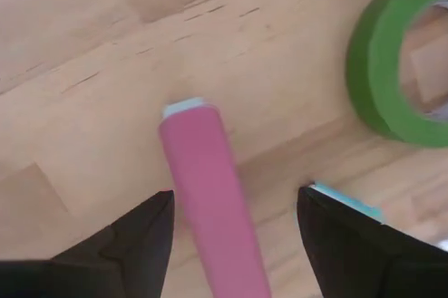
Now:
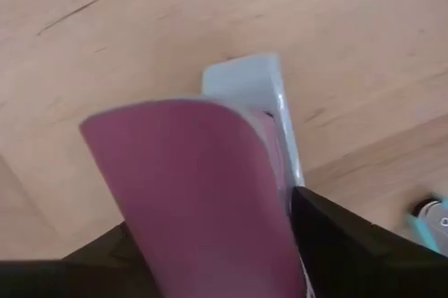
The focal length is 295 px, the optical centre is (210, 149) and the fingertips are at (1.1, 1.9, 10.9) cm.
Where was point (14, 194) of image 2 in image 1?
[44, 188]
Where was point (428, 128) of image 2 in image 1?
[303, 138]
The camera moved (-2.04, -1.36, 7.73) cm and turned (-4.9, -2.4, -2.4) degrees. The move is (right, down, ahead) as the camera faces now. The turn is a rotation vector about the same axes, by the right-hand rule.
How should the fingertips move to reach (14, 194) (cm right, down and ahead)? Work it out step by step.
In image 1: (44, 188)
Lens distortion: small
Without the rotation = (44, 188) rotated by (4.9, 2.4, 2.4) degrees = (60, 155)
Parallax in x = 60 - 14 = 46 px
Pixels from centre = 60 - 210 = -150 px
Depth = (focal length * move right - pixels from centre * move ahead) / parallax = (295 * (-2.04) - (-150) * 7.73) / 46 = (-601.8 - (-1159.5)) / 46 = 557.7 / 46 = 12.1 cm
Right of the camera = (x - centre x) * depth / focal length = (14 - 210) * 12.1 / 295 = -8.0 cm
Down from the camera = (y - centre y) * depth / focal length = (194 - 149) * 12.1 / 295 = 1.8 cm
Offset = (right, down, depth) - fingertips = (-8.0, 1.8, 12.1) - (1.1, 1.9, 10.9) = (-9.1, -0.1, 1.2) cm
Would the fingertips close on that exact spot? no
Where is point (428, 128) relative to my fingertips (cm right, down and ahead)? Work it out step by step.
In image 1: (303, 138)
Lens distortion: small
Without the rotation = (303, 138) rotated by (4.9, 2.4, 2.4) degrees = (318, 117)
Parallax in x = 318 - 428 = -110 px
Pixels from centre = 318 - 210 = 108 px
Depth = (focal length * move right - pixels from centre * move ahead) / parallax = (295 * (-2.04) - 108 * 7.73) / (-110) = (-601.8 - 834.84) / (-110) = -1436.64 / (-110) = 13.1 cm
Right of the camera = (x - centre x) * depth / focal length = (428 - 210) * 13.1 / 295 = 9.7 cm
Down from the camera = (y - centre y) * depth / focal length = (128 - 149) * 13.1 / 295 = -0.9 cm
Offset = (right, down, depth) - fingertips = (9.7, -0.9, 13.1) - (1.1, 1.9, 10.9) = (8.6, -2.8, 2.2) cm
Would the fingertips close on that exact spot? no
